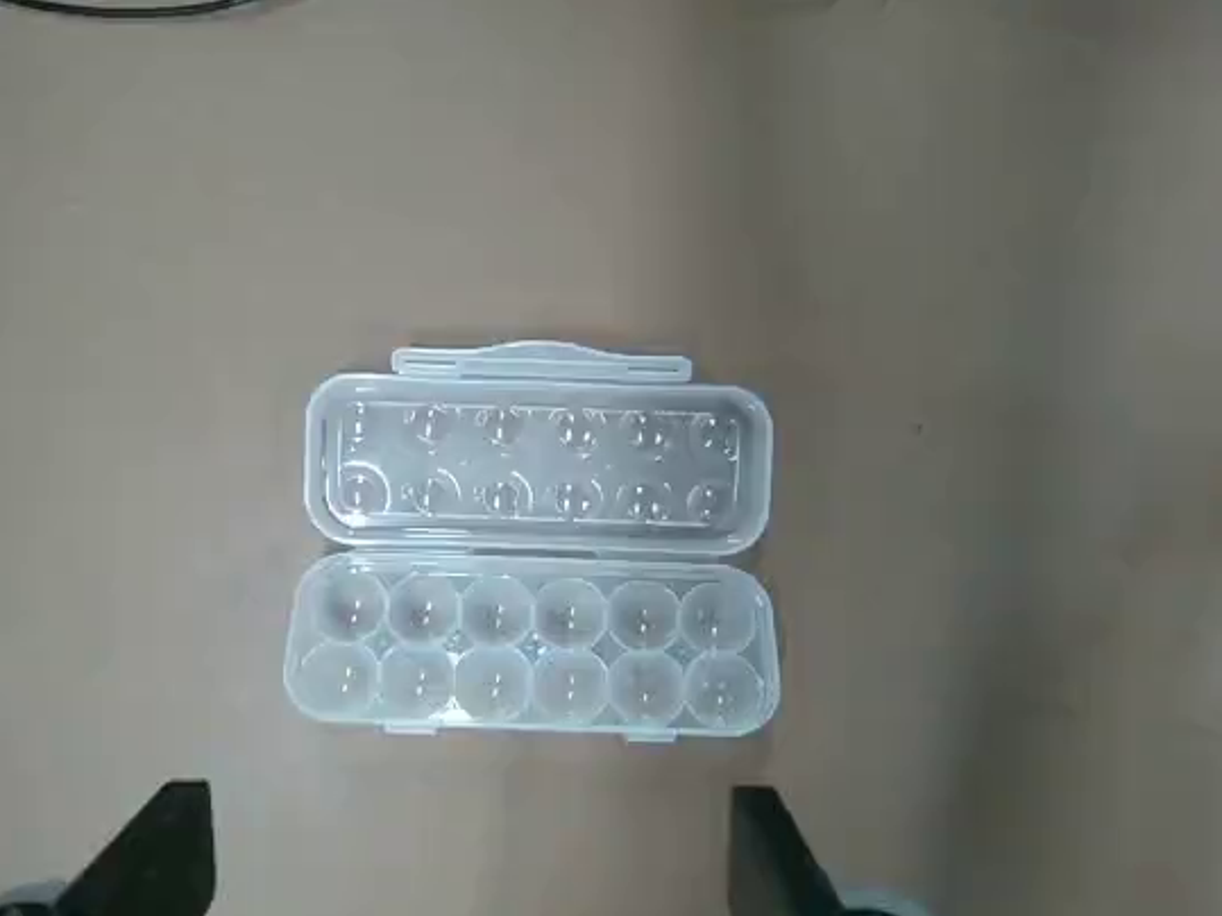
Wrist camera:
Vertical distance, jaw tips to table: 437 millimetres.
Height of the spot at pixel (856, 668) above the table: 0 millimetres.
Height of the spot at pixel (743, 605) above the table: 22 millimetres.
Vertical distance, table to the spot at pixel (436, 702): 45 millimetres.
